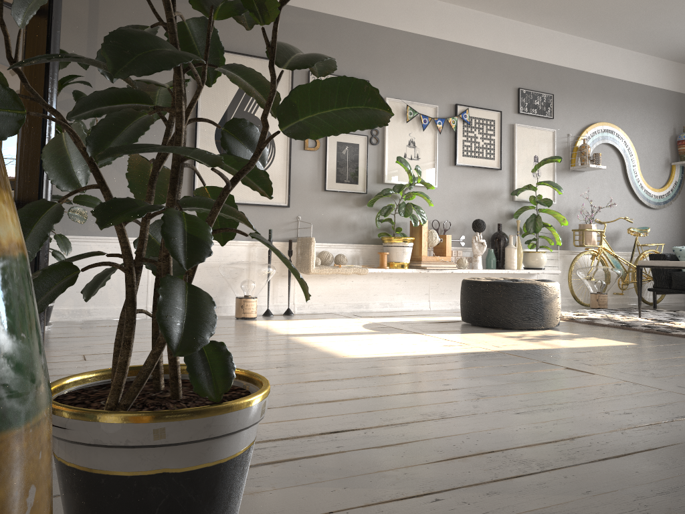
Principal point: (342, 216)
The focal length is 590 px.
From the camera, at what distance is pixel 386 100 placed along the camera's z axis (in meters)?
5.43

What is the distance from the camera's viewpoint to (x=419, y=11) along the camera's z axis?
5680mm

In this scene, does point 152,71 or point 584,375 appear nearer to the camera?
point 152,71

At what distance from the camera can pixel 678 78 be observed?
7443mm

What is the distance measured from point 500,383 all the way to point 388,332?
1.51 metres

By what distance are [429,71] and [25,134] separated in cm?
476

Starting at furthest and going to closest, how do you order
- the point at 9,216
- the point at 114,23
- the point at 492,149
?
the point at 492,149 → the point at 114,23 → the point at 9,216

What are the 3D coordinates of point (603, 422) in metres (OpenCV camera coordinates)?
(0.82, 0.65, 1.85)

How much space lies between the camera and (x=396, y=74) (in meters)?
5.53

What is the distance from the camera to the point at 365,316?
15.8 ft

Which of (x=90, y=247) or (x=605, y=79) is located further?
(x=605, y=79)

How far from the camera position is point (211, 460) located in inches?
33.7

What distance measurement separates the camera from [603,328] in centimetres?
435

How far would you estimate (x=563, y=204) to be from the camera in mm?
6439

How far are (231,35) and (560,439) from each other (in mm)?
4076

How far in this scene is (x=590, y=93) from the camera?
22.0ft

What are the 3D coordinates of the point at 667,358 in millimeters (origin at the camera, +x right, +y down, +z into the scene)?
(1709, 746, 3115)

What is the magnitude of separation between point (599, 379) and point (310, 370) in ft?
4.05

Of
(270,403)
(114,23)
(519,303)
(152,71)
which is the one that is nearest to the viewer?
(152,71)

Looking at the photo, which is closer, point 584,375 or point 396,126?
point 584,375

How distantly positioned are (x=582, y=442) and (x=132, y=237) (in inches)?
141

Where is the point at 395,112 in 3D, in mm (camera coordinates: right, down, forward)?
(486, -960, 5477)

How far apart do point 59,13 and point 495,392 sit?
1900 millimetres
